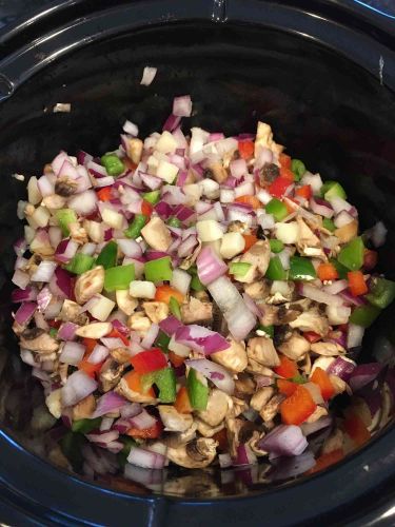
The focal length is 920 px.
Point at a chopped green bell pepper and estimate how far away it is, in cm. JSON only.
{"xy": [197, 391], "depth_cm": 48.7}
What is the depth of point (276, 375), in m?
0.508
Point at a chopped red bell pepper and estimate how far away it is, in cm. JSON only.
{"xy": [149, 360], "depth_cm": 49.5}
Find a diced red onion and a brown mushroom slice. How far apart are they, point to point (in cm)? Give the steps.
Diced red onion: pixel (201, 338), depth: about 49.4 cm
Brown mushroom slice: pixel (194, 453), depth: about 49.1 cm
Difference in the image plane: about 6.1 cm
Depth difference = 49.4 - 49.1 = 0.3 cm
Straight-line distance = sqrt(difference in the image plane^2 + depth difference^2) = sqrt(6.1^2 + 0.3^2) = 6.1 cm
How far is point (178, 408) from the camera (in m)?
0.497
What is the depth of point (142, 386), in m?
0.491
